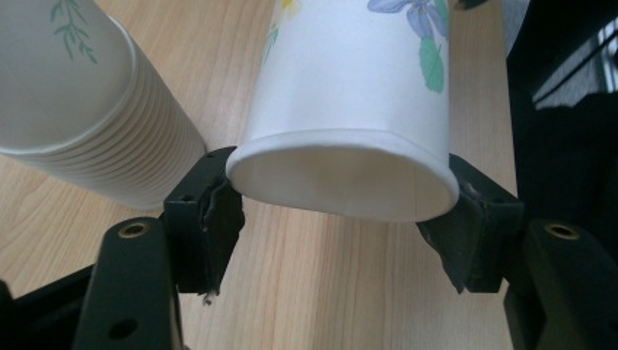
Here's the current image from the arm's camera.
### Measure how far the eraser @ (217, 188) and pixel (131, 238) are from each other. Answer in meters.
Not visible

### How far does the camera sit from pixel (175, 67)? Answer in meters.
0.248 meters

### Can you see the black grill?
Nope

